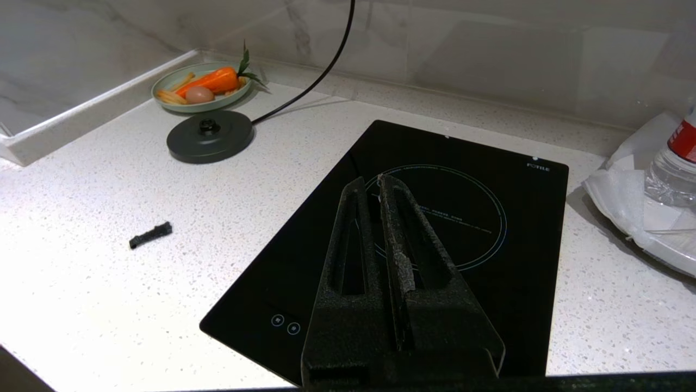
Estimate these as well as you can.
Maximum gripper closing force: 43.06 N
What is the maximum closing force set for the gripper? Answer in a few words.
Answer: 43.06 N
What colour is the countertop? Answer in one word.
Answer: White
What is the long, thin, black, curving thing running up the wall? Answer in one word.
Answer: Cable
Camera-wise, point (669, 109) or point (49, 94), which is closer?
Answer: point (669, 109)
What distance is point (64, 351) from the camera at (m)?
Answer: 0.333
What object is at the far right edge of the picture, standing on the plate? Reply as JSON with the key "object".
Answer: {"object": "bottle"}
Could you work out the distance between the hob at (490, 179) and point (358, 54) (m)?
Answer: 0.319
